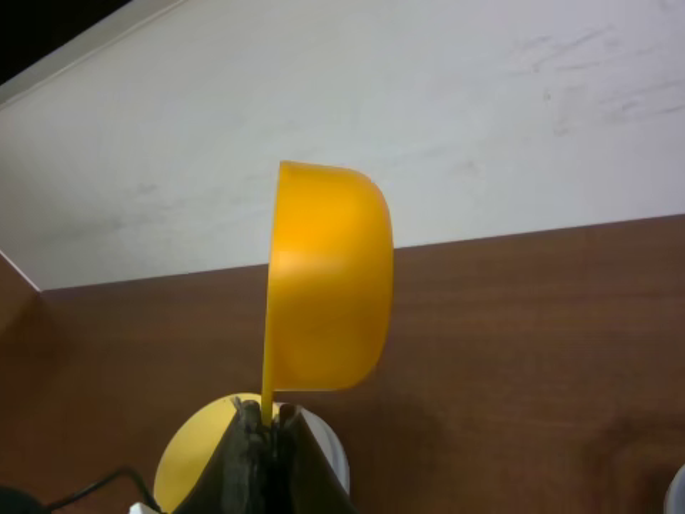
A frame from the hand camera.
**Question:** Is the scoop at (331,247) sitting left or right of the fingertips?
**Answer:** right

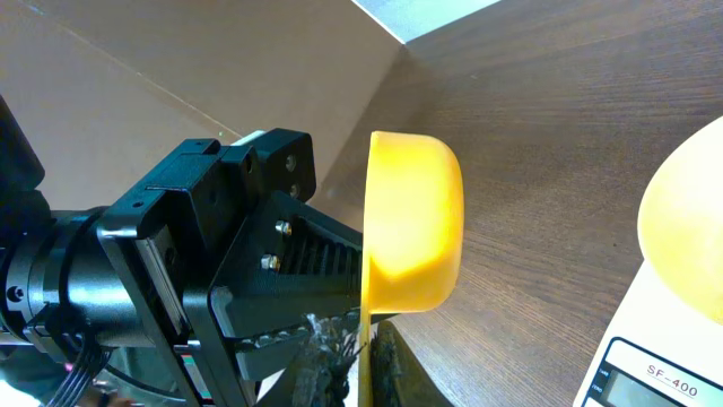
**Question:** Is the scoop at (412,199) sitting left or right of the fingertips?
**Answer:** right

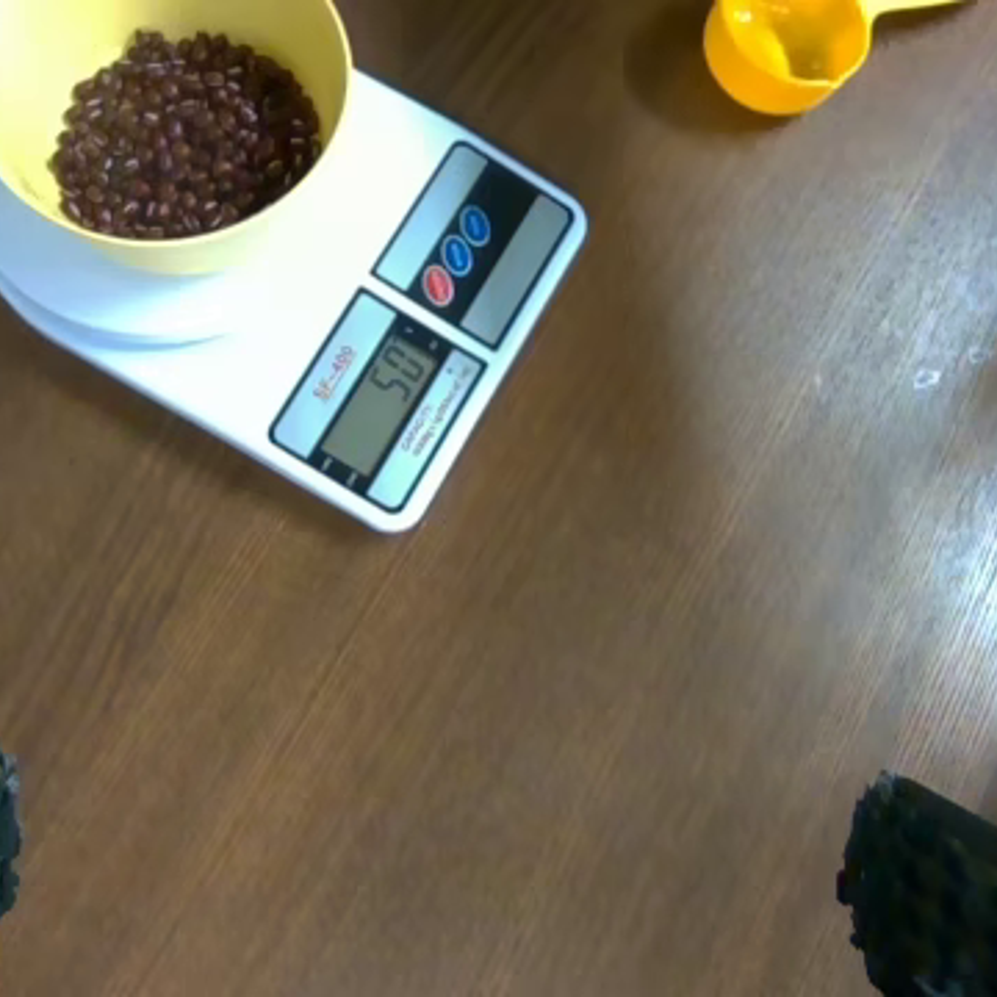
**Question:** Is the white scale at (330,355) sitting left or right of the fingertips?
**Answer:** left

